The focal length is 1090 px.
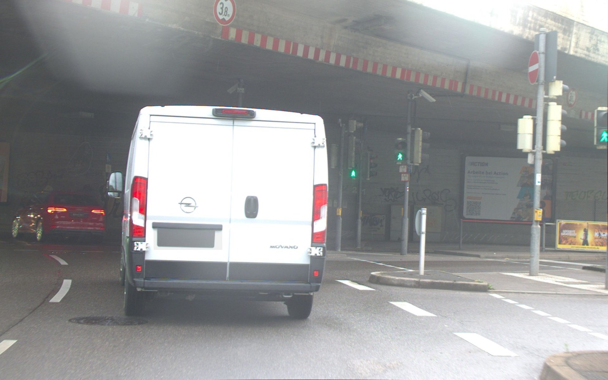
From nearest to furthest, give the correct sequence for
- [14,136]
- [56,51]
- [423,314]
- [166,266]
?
[166,266]
[423,314]
[56,51]
[14,136]

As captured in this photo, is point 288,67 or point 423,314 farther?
point 288,67

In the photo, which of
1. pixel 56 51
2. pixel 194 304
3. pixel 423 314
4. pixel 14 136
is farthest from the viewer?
pixel 14 136

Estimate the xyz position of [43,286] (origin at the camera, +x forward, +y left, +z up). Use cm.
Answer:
(1445, 344, -133)

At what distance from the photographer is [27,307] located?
12.0 metres

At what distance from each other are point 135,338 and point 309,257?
186cm

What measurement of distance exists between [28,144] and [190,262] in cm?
3772

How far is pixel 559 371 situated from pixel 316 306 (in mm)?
3289

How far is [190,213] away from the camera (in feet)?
34.3

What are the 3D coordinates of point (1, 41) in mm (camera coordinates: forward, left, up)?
(23244, 6434, 3082)

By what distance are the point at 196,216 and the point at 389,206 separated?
1364 inches

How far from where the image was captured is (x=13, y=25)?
20925 millimetres

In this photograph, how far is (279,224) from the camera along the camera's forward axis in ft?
34.9

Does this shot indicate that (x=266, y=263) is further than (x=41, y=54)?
No

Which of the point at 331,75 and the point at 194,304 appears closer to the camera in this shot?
the point at 194,304

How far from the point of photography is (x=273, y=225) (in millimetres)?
10614

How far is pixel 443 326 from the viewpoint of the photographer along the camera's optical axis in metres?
11.8

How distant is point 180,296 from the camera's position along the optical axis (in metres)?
10.3

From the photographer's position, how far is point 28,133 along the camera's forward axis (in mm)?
46602

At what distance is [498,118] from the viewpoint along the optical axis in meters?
33.9

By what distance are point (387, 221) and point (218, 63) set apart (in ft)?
69.2

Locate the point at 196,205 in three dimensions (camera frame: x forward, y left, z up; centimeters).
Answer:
(1048, 102, -19)

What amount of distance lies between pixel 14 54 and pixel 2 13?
611 cm
